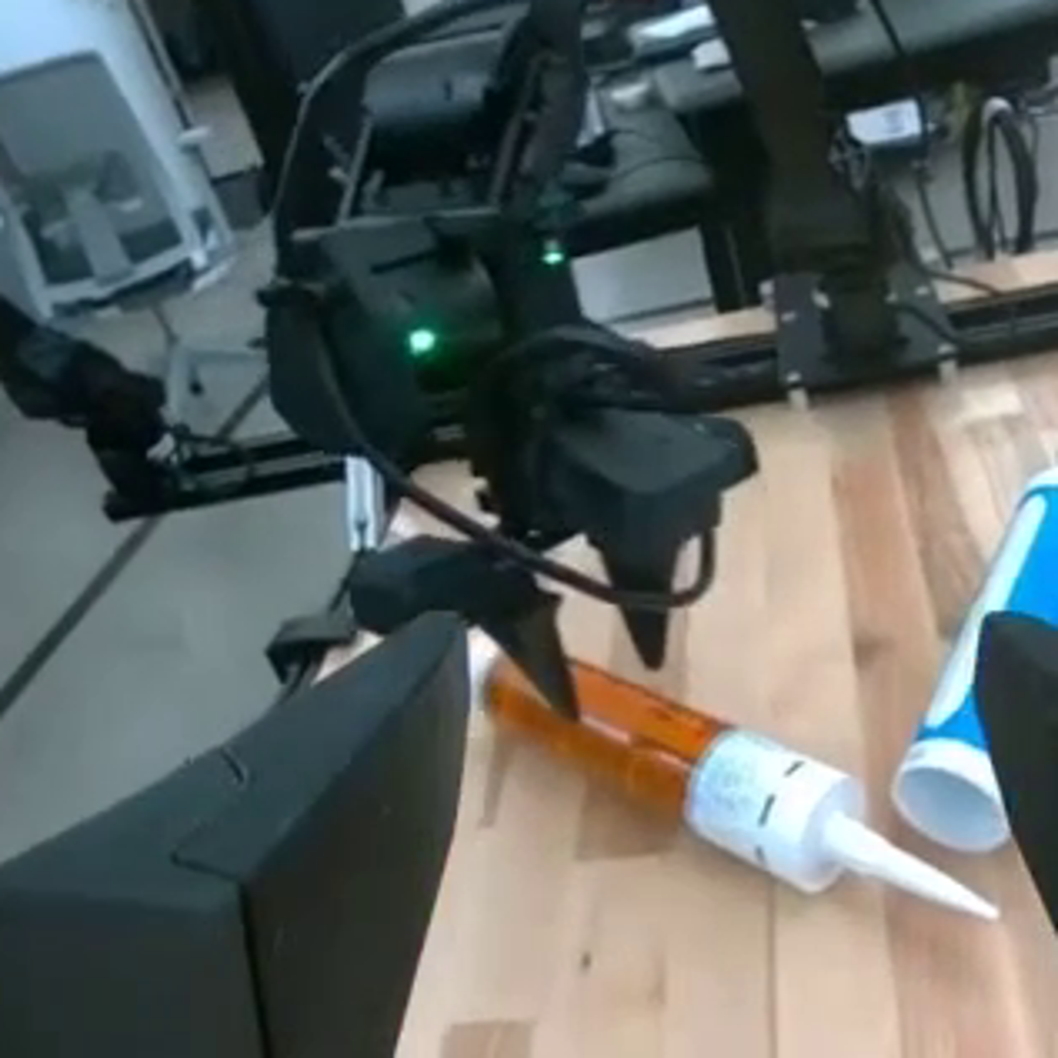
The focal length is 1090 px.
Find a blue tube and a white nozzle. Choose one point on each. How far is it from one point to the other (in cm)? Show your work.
Blue tube: at (946, 796), depth ≈ 42.8 cm
White nozzle: at (859, 846), depth ≈ 41.8 cm
Offset across the image ≈ 4.0 cm
Depth offset = 42.8 - 41.8 = 1.0 cm
Distance = √(offset across the image² + depth offset²) = √(4.0² + 1.0²) = 4.1 cm
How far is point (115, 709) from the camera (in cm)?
220.4
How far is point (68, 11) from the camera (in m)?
3.891
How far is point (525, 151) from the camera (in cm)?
38.2
